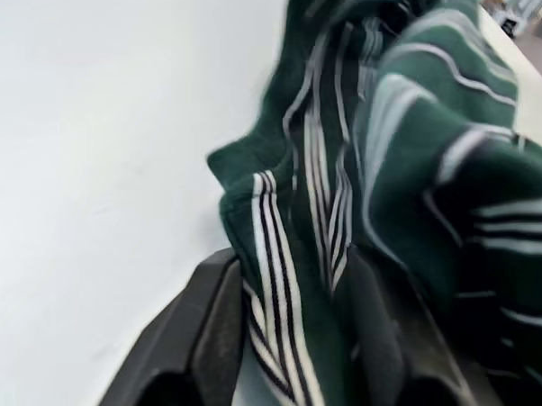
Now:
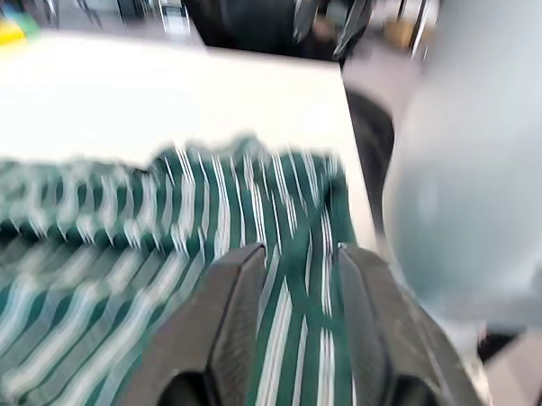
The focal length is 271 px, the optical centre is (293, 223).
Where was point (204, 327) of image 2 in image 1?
on the gripper
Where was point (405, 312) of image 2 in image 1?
on the gripper
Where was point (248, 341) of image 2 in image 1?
on the gripper
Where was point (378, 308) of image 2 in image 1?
on the gripper
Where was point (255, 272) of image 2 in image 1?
on the gripper
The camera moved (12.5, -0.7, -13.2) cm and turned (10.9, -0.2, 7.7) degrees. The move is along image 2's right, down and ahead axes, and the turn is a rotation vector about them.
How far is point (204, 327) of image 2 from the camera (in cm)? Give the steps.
In image 1: it moves with the camera, so can't triangulate
Depth by eye ≈ 5.8 cm
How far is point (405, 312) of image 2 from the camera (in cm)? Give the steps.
In image 1: it moves with the camera, so can't triangulate
Depth by eye ≈ 6.2 cm
